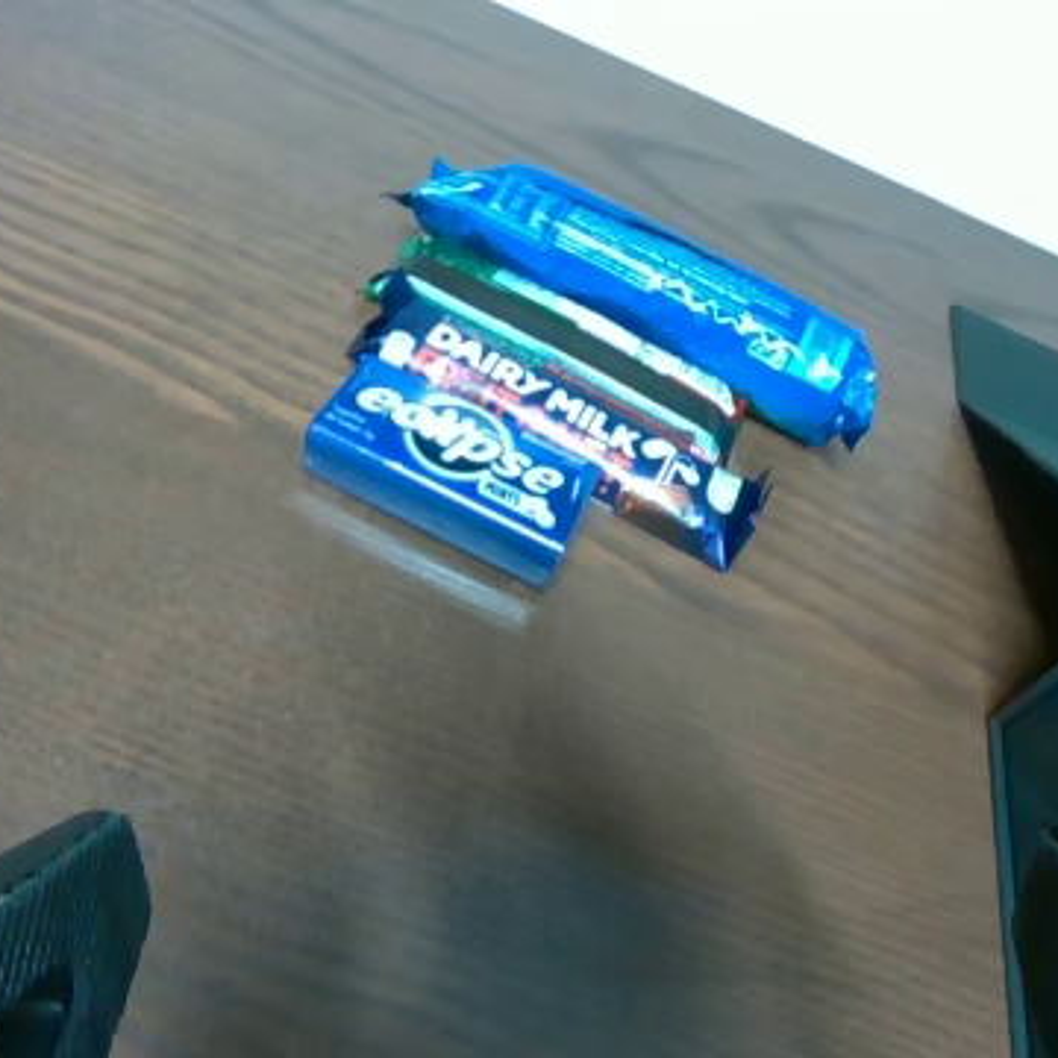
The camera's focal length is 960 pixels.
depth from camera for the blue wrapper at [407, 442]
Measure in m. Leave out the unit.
0.266

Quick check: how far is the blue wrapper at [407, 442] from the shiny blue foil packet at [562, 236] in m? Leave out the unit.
0.106

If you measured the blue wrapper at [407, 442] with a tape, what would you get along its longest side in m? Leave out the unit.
0.077

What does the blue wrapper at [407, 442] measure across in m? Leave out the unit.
0.040

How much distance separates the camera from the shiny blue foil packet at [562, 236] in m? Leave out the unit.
0.327

